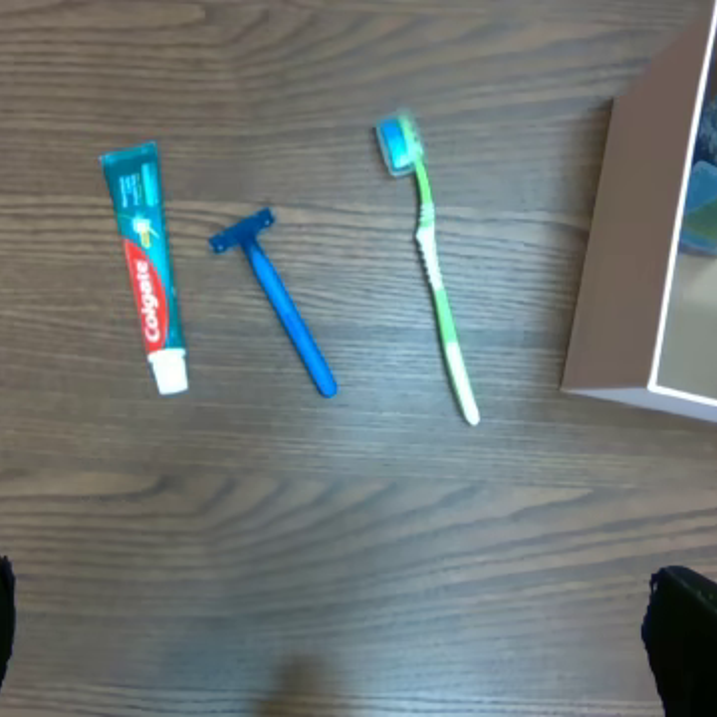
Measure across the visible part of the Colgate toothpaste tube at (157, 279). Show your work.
Actual size ≈ 14.7 cm
Opposite edges: (127, 149), (184, 392)
Size in pixels = √((184 - 127)² + (392 - 149)²) = 250 px
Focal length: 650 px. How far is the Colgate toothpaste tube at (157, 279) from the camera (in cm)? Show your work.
Depth = focal length × actual size / size in pixels = 650 × 14.7 / 250 = 38.2 cm
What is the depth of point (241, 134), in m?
0.386
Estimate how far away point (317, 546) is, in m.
0.372
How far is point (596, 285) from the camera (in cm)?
36.0
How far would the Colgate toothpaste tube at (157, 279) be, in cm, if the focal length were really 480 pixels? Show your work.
Depth = focal length × actual size / size in pixels = 480 × 14.7 / 250 = 28.2 cm
